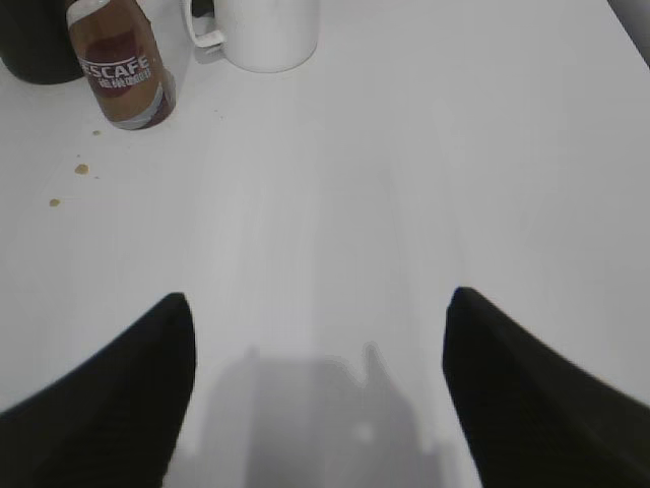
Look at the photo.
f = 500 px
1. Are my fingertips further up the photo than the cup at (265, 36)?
no
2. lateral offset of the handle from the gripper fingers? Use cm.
8.2 centimetres to the left
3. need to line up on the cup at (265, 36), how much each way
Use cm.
3.9 centimetres to the left, 4.6 centimetres up
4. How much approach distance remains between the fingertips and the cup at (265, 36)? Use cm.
around 32.3 centimetres
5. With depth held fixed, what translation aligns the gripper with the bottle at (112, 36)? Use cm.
13.0 centimetres to the left, 5.0 centimetres up
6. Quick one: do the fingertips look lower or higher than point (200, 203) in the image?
lower
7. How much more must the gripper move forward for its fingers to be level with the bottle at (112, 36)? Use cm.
around 24.8 centimetres
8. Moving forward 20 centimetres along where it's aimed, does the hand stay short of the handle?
yes
